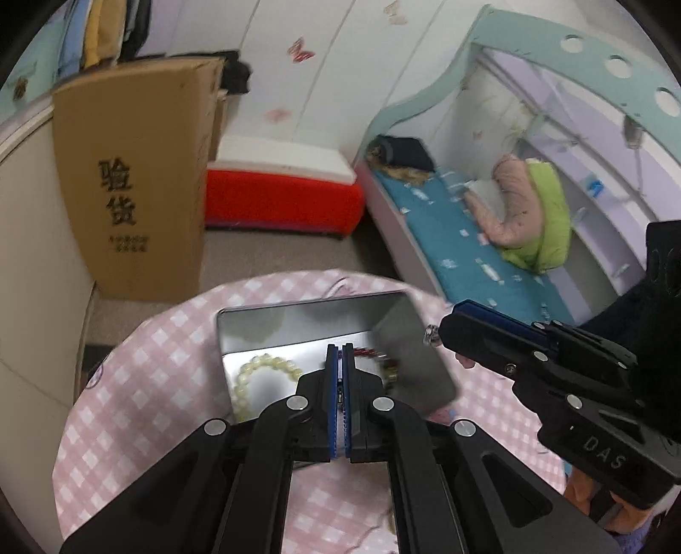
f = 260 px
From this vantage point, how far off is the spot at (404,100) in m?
1.165 m
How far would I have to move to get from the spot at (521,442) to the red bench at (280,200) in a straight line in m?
1.185 m
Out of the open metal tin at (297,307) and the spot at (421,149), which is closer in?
the open metal tin at (297,307)
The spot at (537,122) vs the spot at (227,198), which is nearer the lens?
the spot at (227,198)
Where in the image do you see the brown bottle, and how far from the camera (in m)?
no brown bottle in this image
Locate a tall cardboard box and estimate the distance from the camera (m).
(131,179), 0.483 m
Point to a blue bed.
(468,238)
